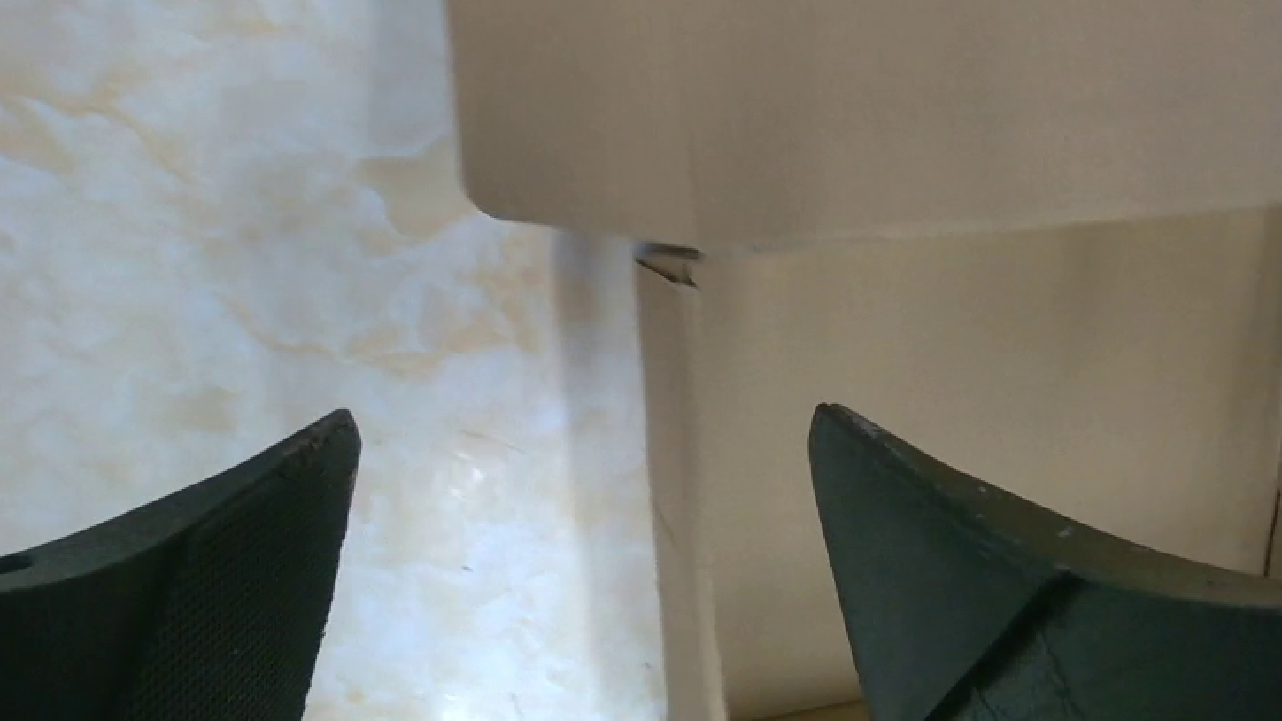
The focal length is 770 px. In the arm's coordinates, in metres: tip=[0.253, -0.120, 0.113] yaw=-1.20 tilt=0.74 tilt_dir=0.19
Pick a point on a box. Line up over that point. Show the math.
Box: at (942, 121)
Going straight down, the gripper lands at: (538, 339)
Error right in the picture ~ 0.104 m
Error up in the picture ~ 0.065 m
Picture right, in the arm's axes = (cos(yaw), sin(yaw)) = (cos(-1.20), sin(-1.20)) = (0.362, -0.932)
Picture up, in the arm's axes = (-sin(yaw), cos(yaw)) = (0.932, 0.362)
Move = error right * picture right + error up * picture up = 0.104 * (0.362, -0.932) + 0.065 * (0.932, 0.362) = (0.098, -0.073) m
New position = tip + move = (0.253, -0.120) + (0.098, -0.073) = (0.351, -0.193) m
Distance to move = sqrt(0.098**2 + (-0.073)**2) = 0.122 m
Lined up before the move (within 0.02 m)? 0.122 >= 0.02, so no
